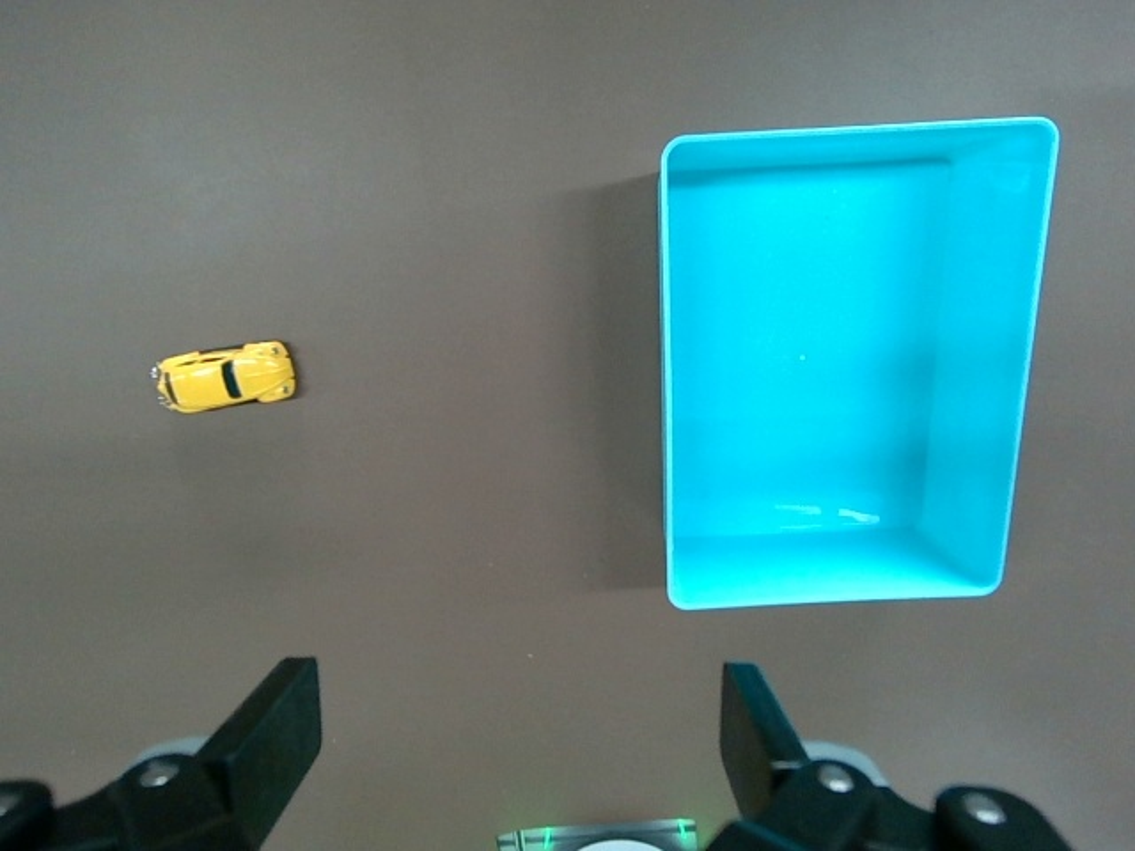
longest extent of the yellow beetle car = 4.2 inches
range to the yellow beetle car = 20.8 inches
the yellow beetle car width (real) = 1.8 inches
